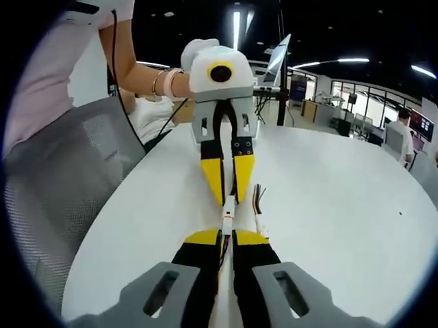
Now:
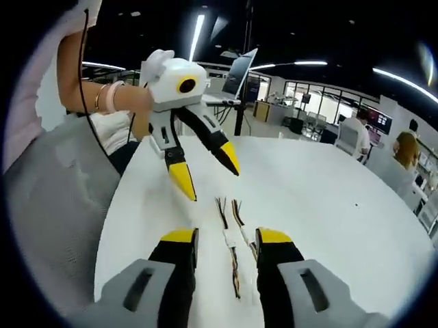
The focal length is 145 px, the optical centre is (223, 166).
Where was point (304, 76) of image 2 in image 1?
[348, 75]
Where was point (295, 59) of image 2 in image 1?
[338, 56]
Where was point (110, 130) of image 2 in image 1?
[149, 117]
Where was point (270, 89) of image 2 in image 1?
[317, 89]
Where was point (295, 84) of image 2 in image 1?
[341, 83]
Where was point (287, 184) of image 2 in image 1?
[325, 177]
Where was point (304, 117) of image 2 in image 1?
[352, 119]
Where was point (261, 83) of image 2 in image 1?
[308, 82]
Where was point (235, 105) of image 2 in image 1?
[275, 93]
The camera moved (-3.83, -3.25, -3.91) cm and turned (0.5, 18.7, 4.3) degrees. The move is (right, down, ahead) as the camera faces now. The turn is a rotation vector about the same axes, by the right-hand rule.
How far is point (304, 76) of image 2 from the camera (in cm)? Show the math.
Same point in image 1: (348, 75)
Lens distortion: too large to triangulate
Depth by eye ~ 444.6 cm
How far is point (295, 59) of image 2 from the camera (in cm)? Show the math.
Same point in image 1: (338, 56)
Lens distortion: too large to triangulate
Depth by eye ~ 330.4 cm
